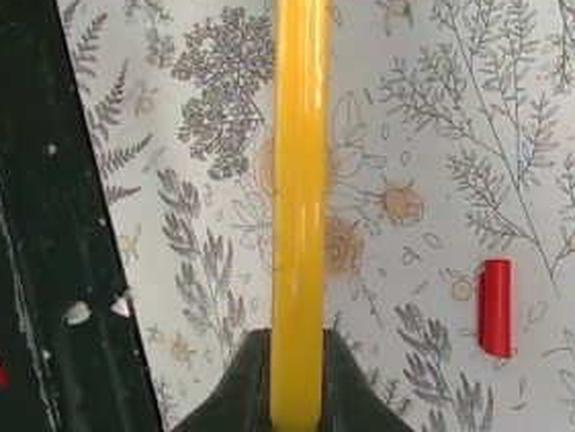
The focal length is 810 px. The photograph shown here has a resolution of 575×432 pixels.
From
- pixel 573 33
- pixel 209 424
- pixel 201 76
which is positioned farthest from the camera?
pixel 201 76

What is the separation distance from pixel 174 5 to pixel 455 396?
0.781 ft

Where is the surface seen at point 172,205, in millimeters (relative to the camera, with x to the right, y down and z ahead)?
(-58, -5, 413)

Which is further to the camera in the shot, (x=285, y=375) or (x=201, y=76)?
(x=201, y=76)

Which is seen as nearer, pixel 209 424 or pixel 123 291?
pixel 209 424

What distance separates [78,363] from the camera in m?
0.433

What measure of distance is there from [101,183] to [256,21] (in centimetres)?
11.9

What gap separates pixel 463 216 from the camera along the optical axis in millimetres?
355

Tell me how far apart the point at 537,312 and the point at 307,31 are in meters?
0.275

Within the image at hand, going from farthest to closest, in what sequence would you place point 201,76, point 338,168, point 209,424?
point 201,76, point 338,168, point 209,424

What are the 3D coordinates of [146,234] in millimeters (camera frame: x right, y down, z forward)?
(-73, 10, 419)

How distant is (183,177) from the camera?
1.349 feet

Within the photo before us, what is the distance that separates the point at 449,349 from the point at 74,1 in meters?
0.271

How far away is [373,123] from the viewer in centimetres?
37.3

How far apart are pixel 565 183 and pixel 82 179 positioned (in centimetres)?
24.8

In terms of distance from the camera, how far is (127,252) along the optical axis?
42.3 cm

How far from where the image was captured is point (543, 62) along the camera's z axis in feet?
1.128

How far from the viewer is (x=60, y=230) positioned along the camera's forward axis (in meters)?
0.441

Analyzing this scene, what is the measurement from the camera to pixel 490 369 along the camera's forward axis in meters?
0.348

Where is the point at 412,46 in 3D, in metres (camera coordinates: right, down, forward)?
(0.057, -0.077, 0.366)

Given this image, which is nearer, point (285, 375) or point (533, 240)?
point (285, 375)

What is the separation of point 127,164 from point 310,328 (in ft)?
1.115

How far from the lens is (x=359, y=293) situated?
0.373 m
